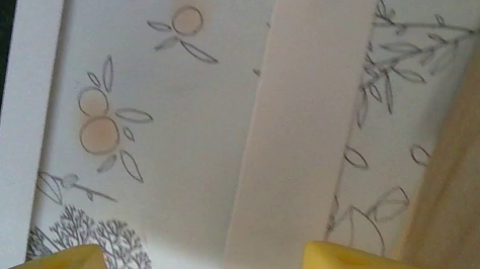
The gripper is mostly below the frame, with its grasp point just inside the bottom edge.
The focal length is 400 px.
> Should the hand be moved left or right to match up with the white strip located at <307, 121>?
Horizontally, the white strip located at <307, 121> is offset from the gripper to the right.
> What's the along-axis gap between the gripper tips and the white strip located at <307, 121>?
The approach-axis offset between the TCP and the white strip located at <307, 121> is 2.2 cm.
